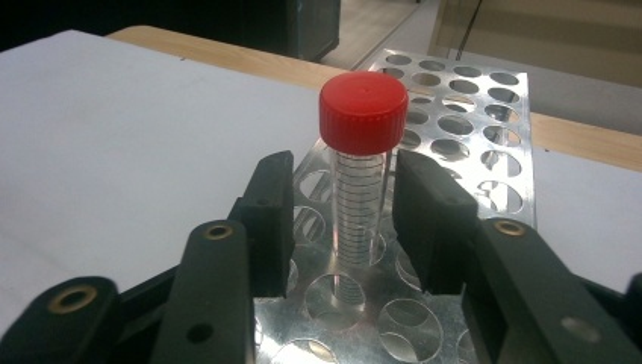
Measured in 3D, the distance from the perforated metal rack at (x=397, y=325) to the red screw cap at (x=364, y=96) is 7.0 cm.
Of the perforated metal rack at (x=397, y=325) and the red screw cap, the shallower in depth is the red screw cap.
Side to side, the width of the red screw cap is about 1.7 cm.
